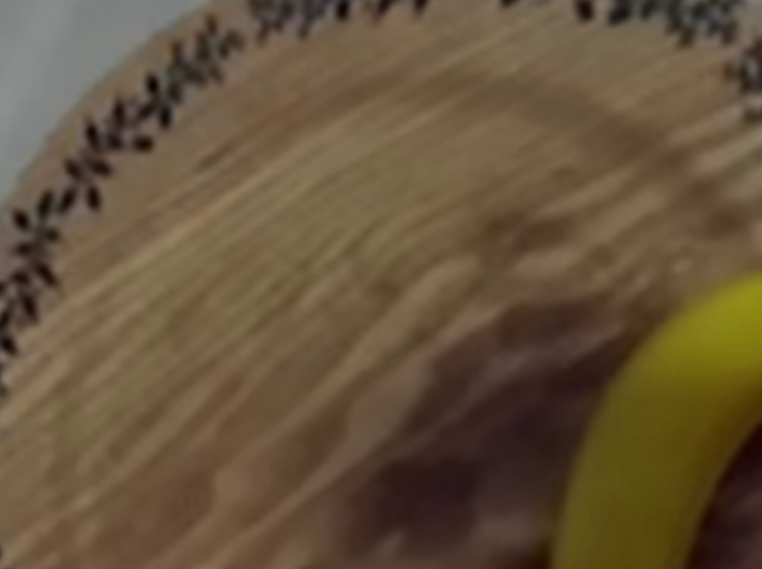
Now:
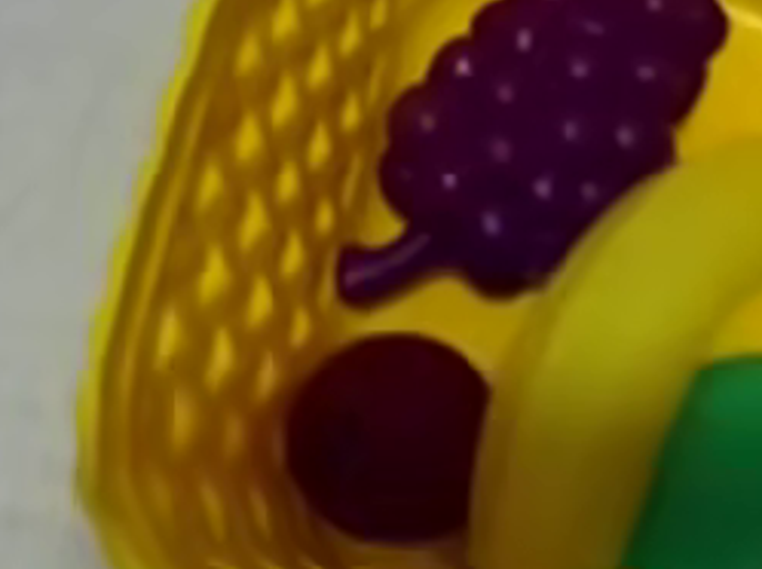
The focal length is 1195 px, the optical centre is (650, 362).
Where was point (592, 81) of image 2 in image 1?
out of view
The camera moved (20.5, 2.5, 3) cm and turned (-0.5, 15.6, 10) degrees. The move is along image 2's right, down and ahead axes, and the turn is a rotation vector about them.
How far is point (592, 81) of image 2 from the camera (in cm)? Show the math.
Same point in image 1: out of view, so can't triangulate
Depth by eye ≈ 25.8 cm
